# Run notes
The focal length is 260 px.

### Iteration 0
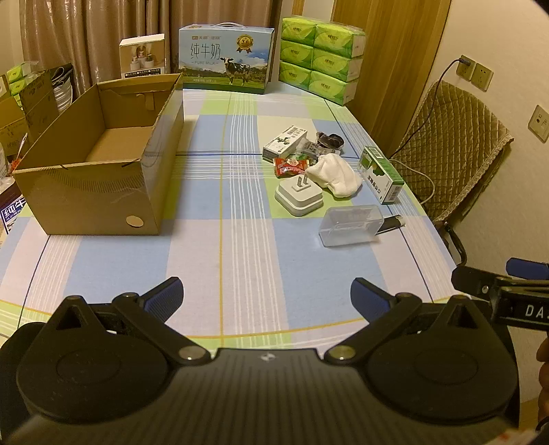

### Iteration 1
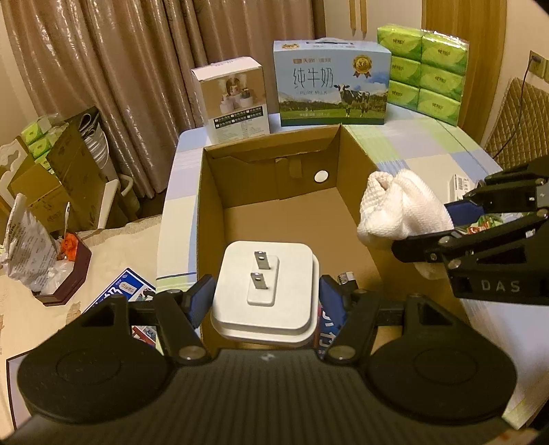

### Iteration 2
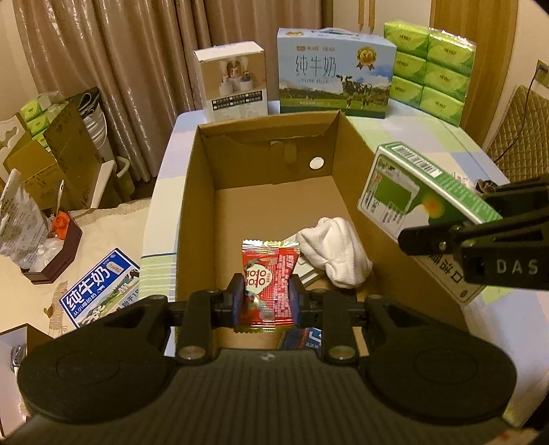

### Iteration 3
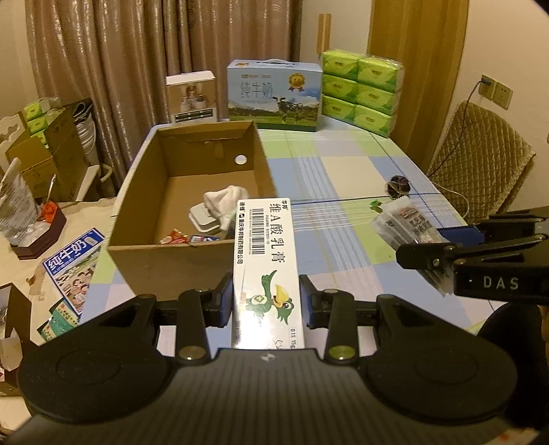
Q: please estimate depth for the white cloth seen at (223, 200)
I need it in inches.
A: Estimated at 16.5 in.
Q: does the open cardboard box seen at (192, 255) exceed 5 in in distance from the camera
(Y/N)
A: Y.
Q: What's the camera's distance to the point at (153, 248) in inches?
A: 10.2 in, roughly.
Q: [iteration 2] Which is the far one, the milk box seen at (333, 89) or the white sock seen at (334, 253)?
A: The milk box is the farther one.
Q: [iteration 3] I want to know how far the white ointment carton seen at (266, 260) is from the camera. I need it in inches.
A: Roughly 5.9 in.
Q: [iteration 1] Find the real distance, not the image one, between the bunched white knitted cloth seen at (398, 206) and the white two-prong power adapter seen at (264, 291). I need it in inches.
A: approx 3.8 in
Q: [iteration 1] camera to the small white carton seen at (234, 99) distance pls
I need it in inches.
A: That's 19.1 in.
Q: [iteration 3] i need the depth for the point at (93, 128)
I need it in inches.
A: 49.9 in.
